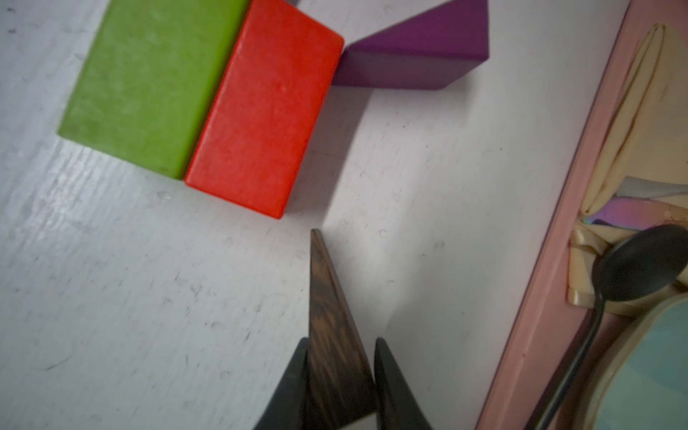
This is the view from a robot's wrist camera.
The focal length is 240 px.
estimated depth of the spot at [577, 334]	6.1 inches.
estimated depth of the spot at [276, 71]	2.9 inches.
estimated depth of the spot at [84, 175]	3.3 inches.
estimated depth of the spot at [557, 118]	5.7 inches.
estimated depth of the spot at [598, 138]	5.6 inches.
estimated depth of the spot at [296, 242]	4.2 inches.
